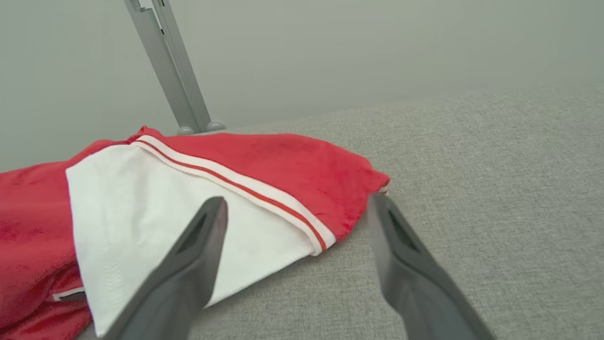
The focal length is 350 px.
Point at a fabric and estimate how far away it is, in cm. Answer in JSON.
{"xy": [294, 185], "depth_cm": 23.7}
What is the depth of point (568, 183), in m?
0.232
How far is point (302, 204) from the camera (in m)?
0.224
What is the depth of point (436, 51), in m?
0.618
